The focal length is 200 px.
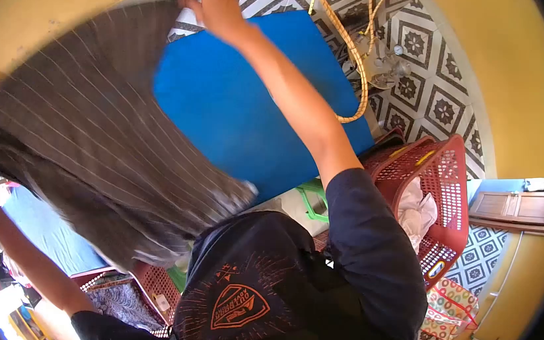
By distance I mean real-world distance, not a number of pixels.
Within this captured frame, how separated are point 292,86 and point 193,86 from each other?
0.237 m

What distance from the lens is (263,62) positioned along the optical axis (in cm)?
27.2

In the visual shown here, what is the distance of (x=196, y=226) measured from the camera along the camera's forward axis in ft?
1.851

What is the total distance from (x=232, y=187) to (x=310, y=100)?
0.372 meters

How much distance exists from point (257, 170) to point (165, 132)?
0.284 meters

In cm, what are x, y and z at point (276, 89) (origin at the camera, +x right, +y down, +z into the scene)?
(0.8, -12.3, 29.8)

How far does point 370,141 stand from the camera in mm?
764

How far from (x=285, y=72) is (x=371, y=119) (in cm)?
160.5

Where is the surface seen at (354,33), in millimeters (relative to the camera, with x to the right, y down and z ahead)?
(557, -882, 1041)

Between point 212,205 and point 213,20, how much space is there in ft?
1.545

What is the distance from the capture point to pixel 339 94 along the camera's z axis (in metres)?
0.730

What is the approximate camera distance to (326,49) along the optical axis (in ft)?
2.336

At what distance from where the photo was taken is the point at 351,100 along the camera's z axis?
73.4 centimetres

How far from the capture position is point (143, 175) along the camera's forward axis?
0.362 meters

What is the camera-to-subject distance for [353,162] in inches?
11.61

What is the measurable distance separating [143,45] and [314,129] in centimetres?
31.9

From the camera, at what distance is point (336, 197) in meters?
0.253

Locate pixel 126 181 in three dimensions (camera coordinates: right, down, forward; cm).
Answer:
(-27.8, 2.7, 31.8)
